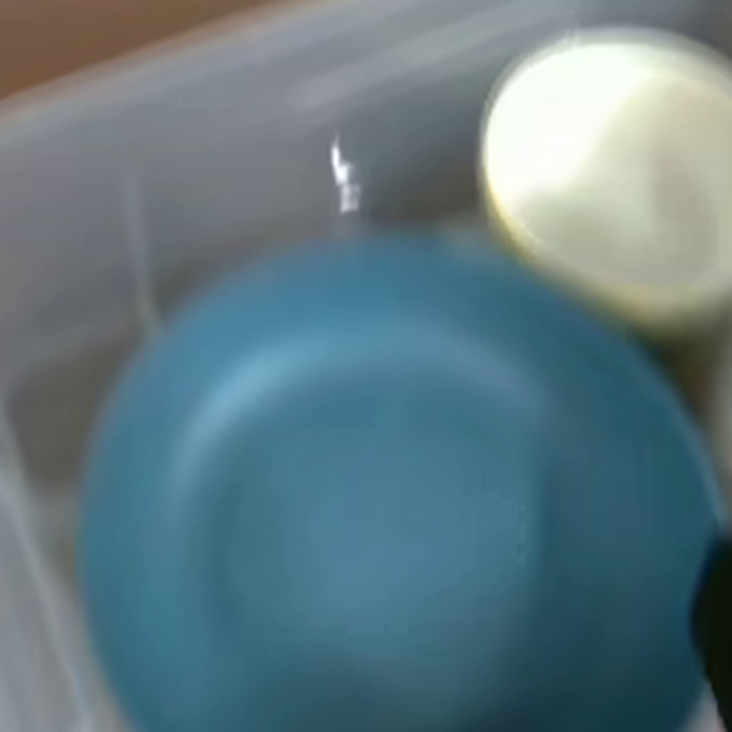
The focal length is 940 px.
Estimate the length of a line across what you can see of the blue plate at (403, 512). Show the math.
Actual size: about 20.4 cm
Edges: (84, 502), (716, 502)
Size in the image = 716 - 84 = 632 px
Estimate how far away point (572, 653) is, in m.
0.305
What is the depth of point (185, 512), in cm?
33.2
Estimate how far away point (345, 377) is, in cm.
35.9
